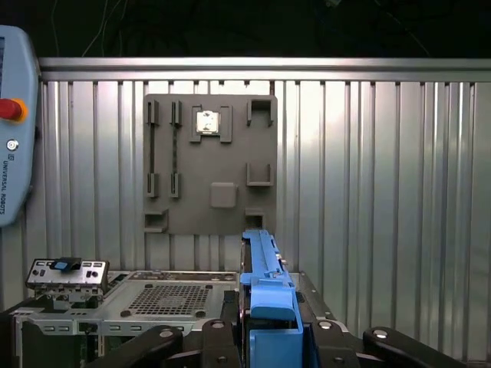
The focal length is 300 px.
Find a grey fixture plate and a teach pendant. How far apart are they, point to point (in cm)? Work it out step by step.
Grey fixture plate: at (212, 165), depth ≈ 46.7 cm
Teach pendant: at (16, 123), depth ≈ 43.9 cm
Gap in the image plane ≈ 29.0 cm
Depth gap = 46.7 - 43.9 = 2.8 cm
Straight-line distance = √(gap in the image plane² + depth gap²) = √(29.0² + 2.8²) = 29.1 cm
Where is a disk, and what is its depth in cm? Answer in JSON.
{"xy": [263, 279], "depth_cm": 13.1}
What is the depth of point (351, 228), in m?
0.479
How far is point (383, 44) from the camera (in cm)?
127.4
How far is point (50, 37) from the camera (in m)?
1.283
